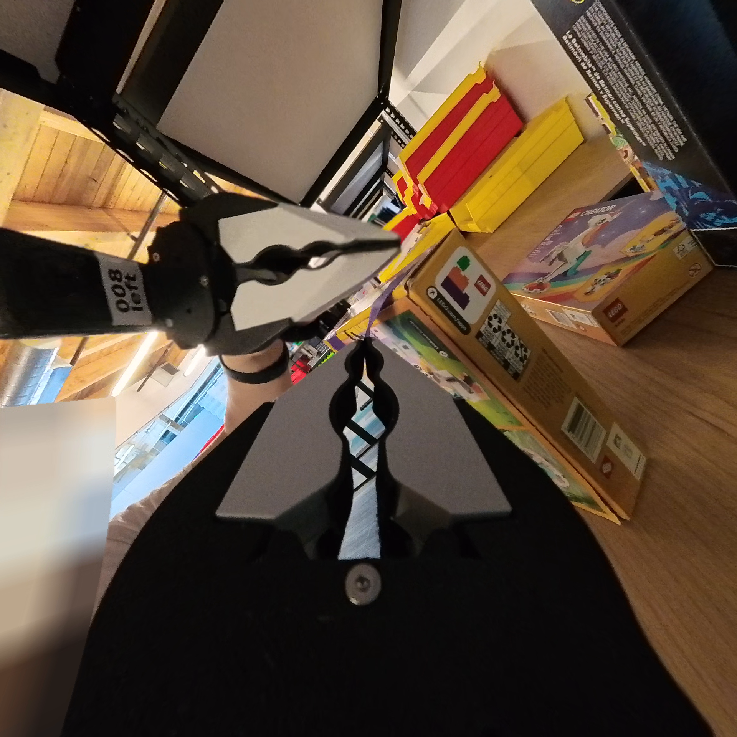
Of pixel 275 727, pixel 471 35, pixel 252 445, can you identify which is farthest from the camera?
pixel 471 35

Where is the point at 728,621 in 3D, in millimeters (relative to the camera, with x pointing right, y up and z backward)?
(156, -109, -133)

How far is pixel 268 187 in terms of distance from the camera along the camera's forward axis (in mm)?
1077

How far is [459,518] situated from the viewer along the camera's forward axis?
64mm

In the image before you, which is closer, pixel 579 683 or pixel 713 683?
pixel 579 683

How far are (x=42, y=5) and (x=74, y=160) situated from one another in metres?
3.09

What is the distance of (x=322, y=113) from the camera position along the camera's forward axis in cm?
101.6

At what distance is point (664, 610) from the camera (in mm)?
149

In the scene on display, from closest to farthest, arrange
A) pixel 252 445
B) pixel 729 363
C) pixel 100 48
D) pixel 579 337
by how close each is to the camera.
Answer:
1. pixel 252 445
2. pixel 729 363
3. pixel 579 337
4. pixel 100 48

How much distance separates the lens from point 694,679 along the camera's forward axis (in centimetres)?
13.0

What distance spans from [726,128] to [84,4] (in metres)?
0.57

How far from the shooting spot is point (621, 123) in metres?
0.21

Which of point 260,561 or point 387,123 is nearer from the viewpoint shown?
point 260,561

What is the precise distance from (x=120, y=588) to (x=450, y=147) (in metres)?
1.05

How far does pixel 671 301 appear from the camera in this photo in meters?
0.25

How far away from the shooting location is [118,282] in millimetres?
172

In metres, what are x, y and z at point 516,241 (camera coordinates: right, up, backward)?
(0.300, 0.257, -0.626)

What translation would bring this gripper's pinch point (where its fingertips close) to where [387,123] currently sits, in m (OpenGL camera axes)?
(0.113, 1.416, -1.653)

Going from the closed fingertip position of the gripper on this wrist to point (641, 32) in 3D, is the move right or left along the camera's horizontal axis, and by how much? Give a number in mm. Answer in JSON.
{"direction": "right", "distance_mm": 145}

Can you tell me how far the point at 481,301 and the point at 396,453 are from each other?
0.333ft

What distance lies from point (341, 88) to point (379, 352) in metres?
1.27

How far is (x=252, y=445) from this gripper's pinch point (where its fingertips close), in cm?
8.5

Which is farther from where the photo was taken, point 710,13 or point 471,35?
point 471,35

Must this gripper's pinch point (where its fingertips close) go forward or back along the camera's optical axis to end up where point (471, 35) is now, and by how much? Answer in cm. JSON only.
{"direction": "forward", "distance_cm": 60.8}

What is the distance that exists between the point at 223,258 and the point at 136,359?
4511 millimetres

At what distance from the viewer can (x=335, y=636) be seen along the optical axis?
4.5 centimetres

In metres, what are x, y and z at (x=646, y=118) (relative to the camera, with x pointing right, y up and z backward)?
(0.174, 0.156, -0.193)
